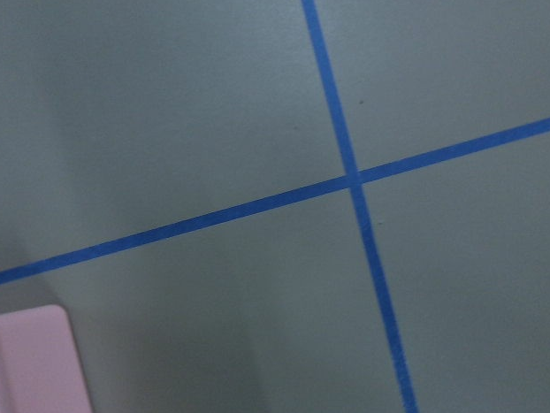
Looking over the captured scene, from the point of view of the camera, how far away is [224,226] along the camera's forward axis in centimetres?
32.6

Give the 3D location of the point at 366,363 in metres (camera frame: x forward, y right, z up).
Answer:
(0.317, 0.071, -0.122)

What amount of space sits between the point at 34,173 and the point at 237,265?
18.4 cm

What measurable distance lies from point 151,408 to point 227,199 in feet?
0.58

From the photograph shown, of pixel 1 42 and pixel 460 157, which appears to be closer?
pixel 460 157

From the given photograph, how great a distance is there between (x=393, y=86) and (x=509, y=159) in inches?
4.20

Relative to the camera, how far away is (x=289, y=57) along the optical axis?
1.082 ft

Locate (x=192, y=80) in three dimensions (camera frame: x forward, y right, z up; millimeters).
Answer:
(333, -68, 103)

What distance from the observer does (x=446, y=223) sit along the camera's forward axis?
0.32 metres

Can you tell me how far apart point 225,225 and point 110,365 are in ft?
0.48

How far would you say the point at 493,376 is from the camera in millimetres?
312

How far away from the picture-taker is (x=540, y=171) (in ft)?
1.04

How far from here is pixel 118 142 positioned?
333 millimetres

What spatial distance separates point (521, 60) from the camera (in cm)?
32.0

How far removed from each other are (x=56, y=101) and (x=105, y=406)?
0.25 m

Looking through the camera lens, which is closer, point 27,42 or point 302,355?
point 302,355

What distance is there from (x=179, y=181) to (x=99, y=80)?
10.8 cm

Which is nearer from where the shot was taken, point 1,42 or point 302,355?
point 302,355

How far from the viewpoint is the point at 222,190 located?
32.8 cm

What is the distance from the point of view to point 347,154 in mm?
324

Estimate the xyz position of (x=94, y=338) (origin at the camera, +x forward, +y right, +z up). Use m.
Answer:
(0.327, -0.146, -0.106)
